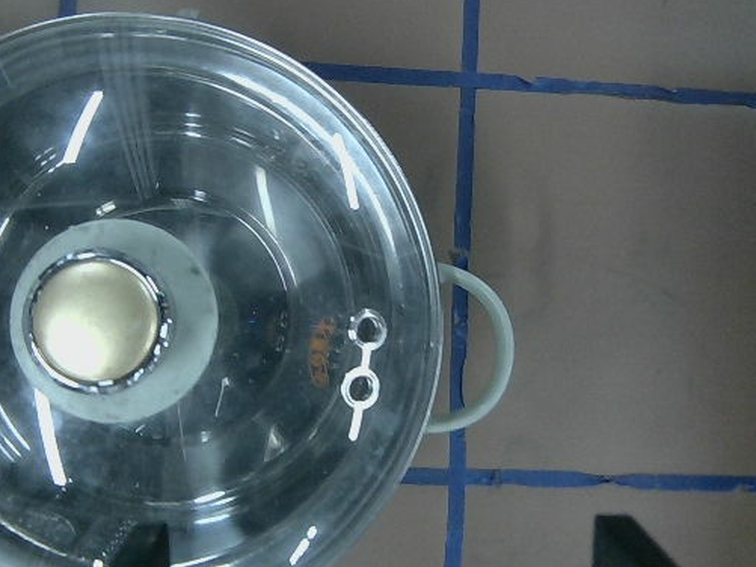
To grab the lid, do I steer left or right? It's left for the lid.
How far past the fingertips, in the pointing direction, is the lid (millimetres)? 60 millimetres.
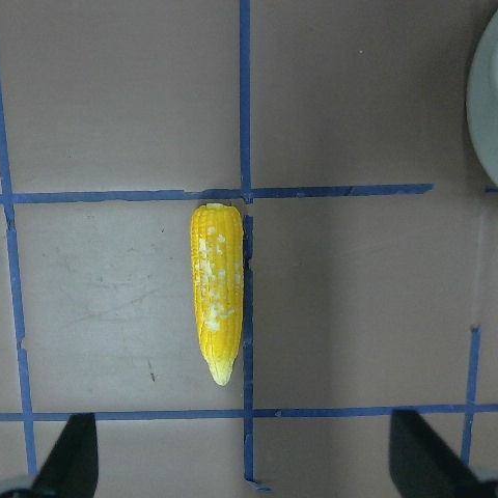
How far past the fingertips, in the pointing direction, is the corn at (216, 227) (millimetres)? 279 millimetres.
